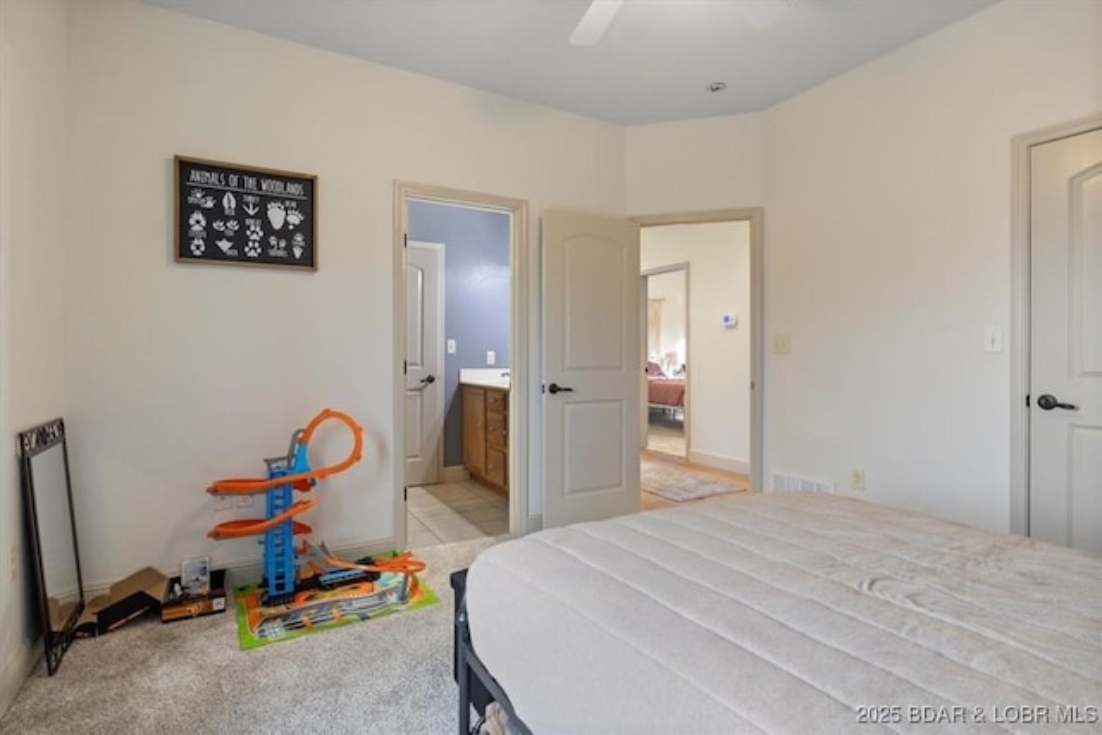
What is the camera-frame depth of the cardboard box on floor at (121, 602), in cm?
229.1
